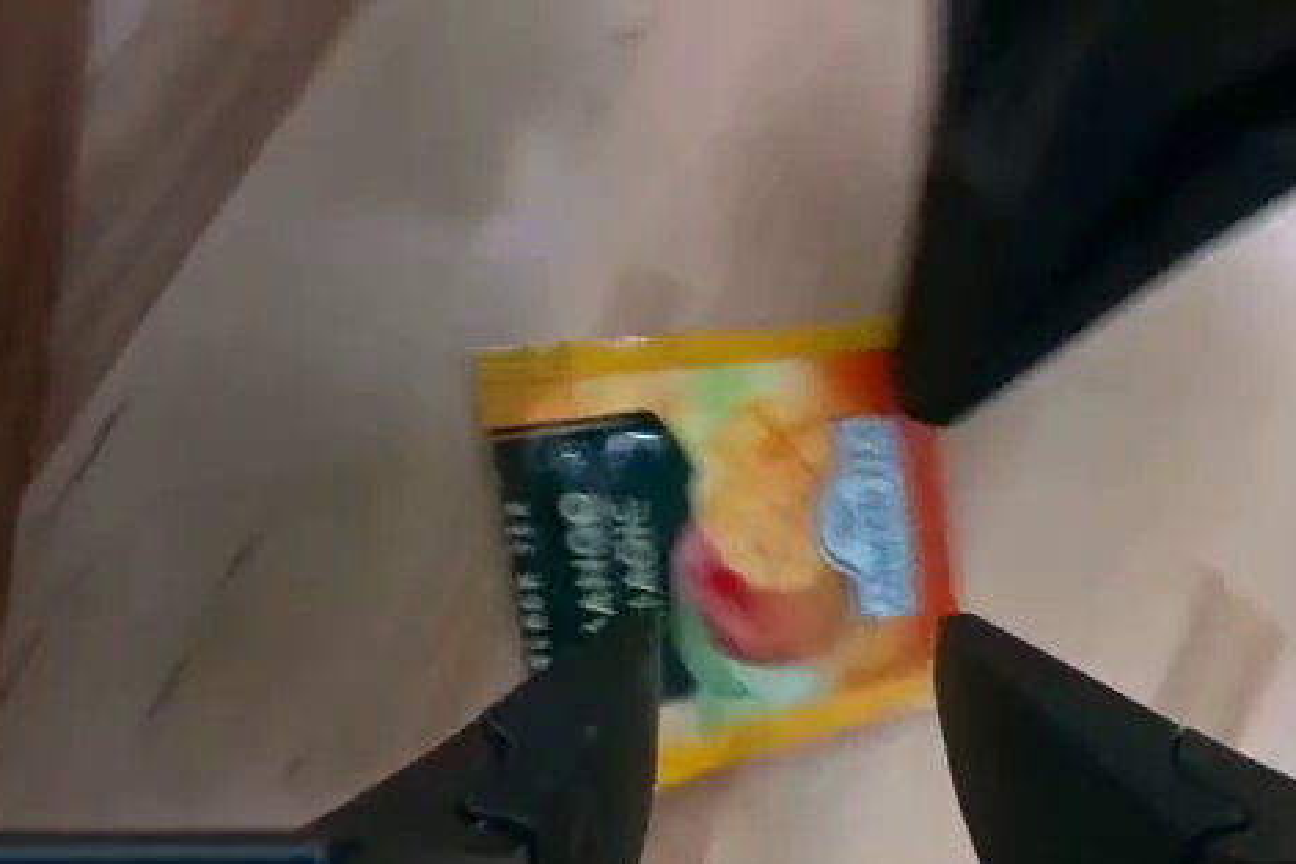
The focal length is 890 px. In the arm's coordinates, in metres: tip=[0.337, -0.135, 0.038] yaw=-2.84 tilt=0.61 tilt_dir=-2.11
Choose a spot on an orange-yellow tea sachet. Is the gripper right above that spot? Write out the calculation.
Orange-yellow tea sachet: pixel (716, 562)
Spot straight below the gripper: (712, 635)
Offset right in the image ≈ 0.000 m
Offset up in the image ≈ 0.011 m
Image right, in the arm's axes = (cos(yaw), sin(yaw)) = (cos(-2.84), sin(-2.84)) = (-0.955, -0.297)
Image up, in the arm's axes = (-sin(yaw), cos(yaw)) = (0.297, -0.955)
Move = offset right × image right + offset up × image up = 0.000 × (-0.955, -0.297) + 0.011 × (0.297, -0.955) = (0.003, -0.011) m
Goal = tip + move = (0.337, -0.135) + (0.003, -0.011) = (0.340, -0.146) m
Distance to move = √(0.003² + (-0.011)²) = 0.011 m
Lined up (within 0.02 m)? 0.011 < 0.02, so yes
